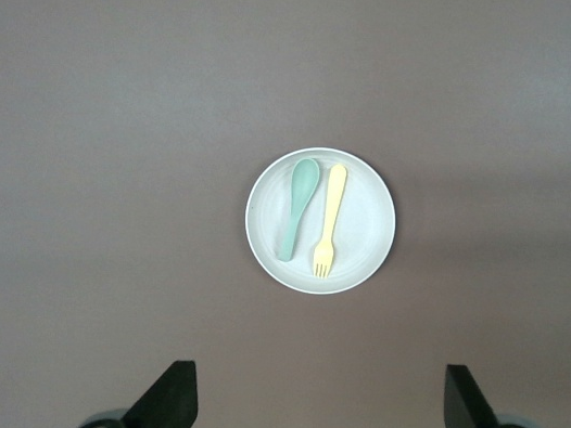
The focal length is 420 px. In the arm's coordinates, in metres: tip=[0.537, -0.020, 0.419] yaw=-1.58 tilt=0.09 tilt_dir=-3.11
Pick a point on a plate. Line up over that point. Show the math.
Plate: pixel (365, 224)
Where the gripper would land: (339, 220)
Offset right in the image ≈ 0.035 m
Offset up in the image ≈ -0.007 m
Image right, in the arm's axes = (cos(yaw), sin(yaw)) = (cos(-1.58), sin(-1.58)) = (-0.009, -1.000)
Image up, in the arm's axes = (-sin(yaw), cos(yaw)) = (1.000, -0.009)
Move = offset right × image right + offset up × image up = 0.035 × (-0.009, -1.000) + (-0.007) × (1.000, -0.009) = (-0.007, -0.035) m
Goal = tip + move = (0.537, -0.020) + (-0.007, -0.035) = (0.530, -0.055) m
Distance to move = √((-0.007)² + (-0.035)²) = 0.036 m
Lined up to begin with (within 0.02 m)? 0.036 ≥ 0.02, so no
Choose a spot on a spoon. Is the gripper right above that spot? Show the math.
Spoon: pixel (305, 174)
Where the gripper would land: (339, 220)
Offset right in the image ≈ -0.044 m
Offset up in the image ≈ 0.064 m
Image right, in the arm's axes = (cos(yaw), sin(yaw)) = (cos(-1.58), sin(-1.58)) = (-0.009, -1.000)
Image up, in the arm's axes = (-sin(yaw), cos(yaw)) = (1.000, -0.009)
Move = offset right × image right + offset up × image up = -0.044 × (-0.009, -1.000) + 0.064 × (1.000, -0.009) = (0.064, 0.043) m
Goal = tip + move = (0.537, -0.020) + (0.064, 0.043) = (0.601, 0.023) m
Distance to move = √(0.064² + 0.043²) = 0.077 m
Lined up (within 0.02 m)? 0.077 ≥ 0.02, so no
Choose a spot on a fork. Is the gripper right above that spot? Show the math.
Fork: pixel (337, 178)
Where the gripper would land: (339, 220)
Offset right in the image ≈ -0.003 m
Offset up in the image ≈ 0.058 m
Image right, in the arm's axes = (cos(yaw), sin(yaw)) = (cos(-1.58), sin(-1.58)) = (-0.009, -1.000)
Image up, in the arm's axes = (-sin(yaw), cos(yaw)) = (1.000, -0.009)
Move = offset right × image right + offset up × image up = -0.003 × (-0.009, -1.000) + 0.058 × (1.000, -0.009) = (0.058, 0.002) m
Goal = tip + move = (0.537, -0.020) + (0.058, 0.002) = (0.595, -0.018) m
Distance to move = √(0.058² + 0.002²) = 0.058 m
Lined up (within 0.02 m)? 0.058 ≥ 0.02, so no
